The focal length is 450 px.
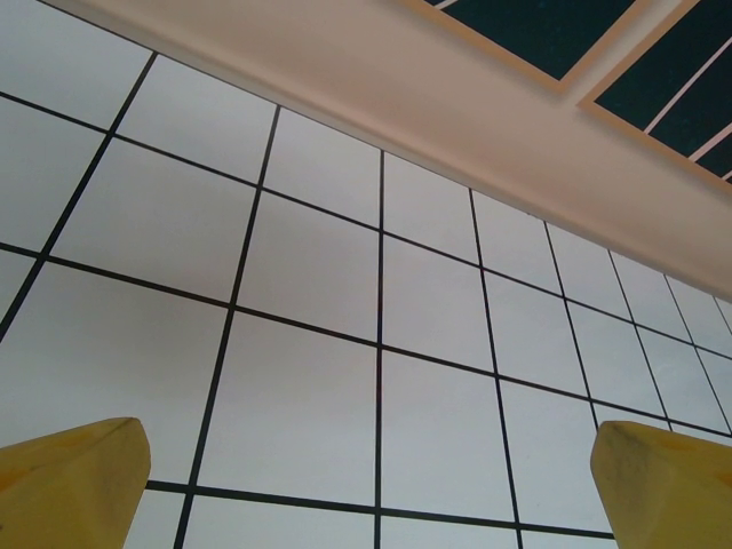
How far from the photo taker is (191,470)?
21.6cm

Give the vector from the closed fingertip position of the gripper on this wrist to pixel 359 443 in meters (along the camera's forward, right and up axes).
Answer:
(0.169, -0.004, -0.062)

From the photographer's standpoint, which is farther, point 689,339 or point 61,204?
point 689,339

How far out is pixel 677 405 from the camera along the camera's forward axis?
43.0 centimetres

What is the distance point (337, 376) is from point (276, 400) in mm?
43

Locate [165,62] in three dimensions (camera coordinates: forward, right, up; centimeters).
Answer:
(34.8, -15.4, 16.7)

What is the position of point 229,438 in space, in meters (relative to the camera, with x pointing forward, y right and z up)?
(0.231, -0.069, -0.083)

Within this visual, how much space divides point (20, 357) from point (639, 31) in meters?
0.482

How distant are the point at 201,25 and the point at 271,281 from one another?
23.3 cm

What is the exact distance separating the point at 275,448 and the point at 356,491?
0.168ft

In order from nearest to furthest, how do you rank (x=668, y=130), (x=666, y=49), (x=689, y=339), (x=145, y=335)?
(x=145, y=335) → (x=666, y=49) → (x=668, y=130) → (x=689, y=339)

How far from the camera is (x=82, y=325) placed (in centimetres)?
22.7

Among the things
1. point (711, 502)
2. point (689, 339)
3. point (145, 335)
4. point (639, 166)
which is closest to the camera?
point (711, 502)

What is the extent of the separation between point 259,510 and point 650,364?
1.322 feet

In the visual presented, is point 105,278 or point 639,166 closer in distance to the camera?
point 105,278

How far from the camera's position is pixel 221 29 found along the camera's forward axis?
369 millimetres

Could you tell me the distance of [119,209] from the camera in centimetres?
26.8

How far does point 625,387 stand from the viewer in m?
0.406

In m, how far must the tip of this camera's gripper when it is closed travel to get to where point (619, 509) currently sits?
0.048

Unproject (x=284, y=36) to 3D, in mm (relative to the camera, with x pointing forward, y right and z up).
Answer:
(374, -66, 201)

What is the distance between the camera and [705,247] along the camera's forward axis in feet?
1.848

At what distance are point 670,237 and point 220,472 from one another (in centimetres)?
57.3

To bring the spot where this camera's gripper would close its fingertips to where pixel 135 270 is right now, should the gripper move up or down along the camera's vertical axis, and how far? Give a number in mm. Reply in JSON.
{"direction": "up", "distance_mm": 38}

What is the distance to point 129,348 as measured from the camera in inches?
9.12

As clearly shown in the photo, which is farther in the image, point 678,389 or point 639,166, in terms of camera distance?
point 639,166

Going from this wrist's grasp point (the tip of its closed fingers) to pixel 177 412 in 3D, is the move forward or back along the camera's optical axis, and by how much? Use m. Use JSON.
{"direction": "forward", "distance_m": 0.133}

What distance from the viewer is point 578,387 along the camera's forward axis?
37.6 centimetres
